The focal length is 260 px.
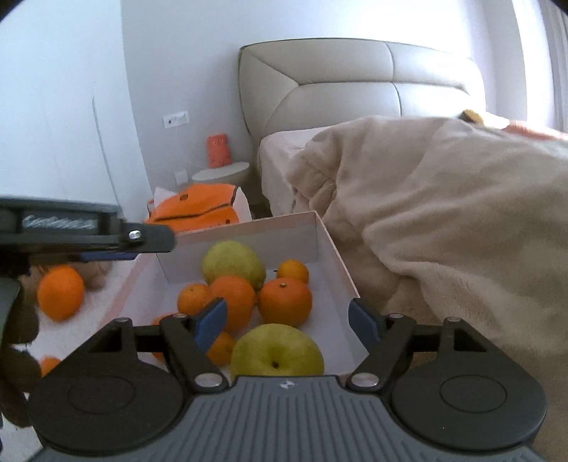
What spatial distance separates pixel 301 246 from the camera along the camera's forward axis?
0.298 m

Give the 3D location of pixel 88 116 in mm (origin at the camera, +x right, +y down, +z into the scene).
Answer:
(-954, -609, 875)

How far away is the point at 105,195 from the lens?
1031 millimetres

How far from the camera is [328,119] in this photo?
1.327 m

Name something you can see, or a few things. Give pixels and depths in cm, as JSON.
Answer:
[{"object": "green apple", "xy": [276, 352], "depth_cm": 13.9}, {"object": "box", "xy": [328, 242], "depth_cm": 23.2}]

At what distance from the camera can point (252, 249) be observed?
294 mm

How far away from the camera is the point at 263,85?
1255 mm

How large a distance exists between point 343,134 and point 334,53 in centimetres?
135.4

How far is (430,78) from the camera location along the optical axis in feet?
4.178

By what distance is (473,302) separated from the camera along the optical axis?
0.107m

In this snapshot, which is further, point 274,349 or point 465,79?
point 465,79

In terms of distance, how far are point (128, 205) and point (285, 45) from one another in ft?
4.128

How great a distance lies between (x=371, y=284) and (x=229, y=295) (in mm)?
117

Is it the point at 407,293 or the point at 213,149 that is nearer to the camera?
the point at 407,293

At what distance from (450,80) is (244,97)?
135.0 centimetres

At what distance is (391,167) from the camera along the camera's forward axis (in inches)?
8.86

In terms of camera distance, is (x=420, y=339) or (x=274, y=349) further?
(x=274, y=349)

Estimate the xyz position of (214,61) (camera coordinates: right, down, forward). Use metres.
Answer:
(-0.453, -1.101, 1.275)
